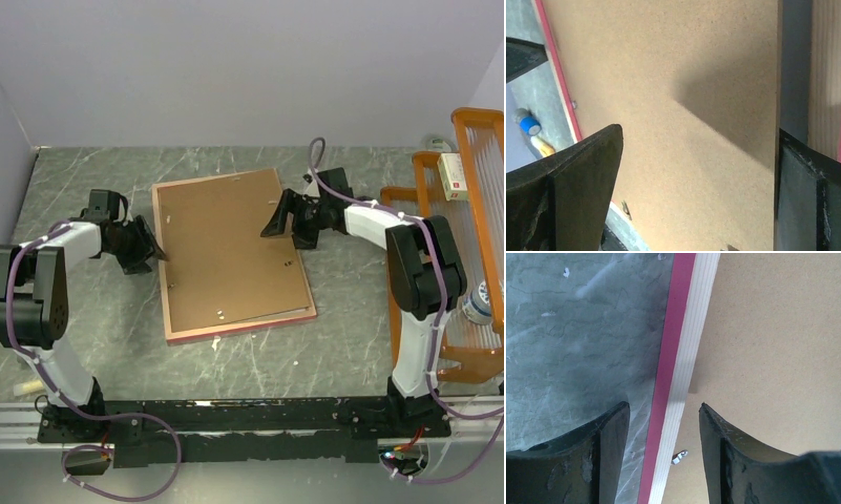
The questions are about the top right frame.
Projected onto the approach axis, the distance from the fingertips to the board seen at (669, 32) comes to 4.4 cm.
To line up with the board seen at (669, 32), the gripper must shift left.
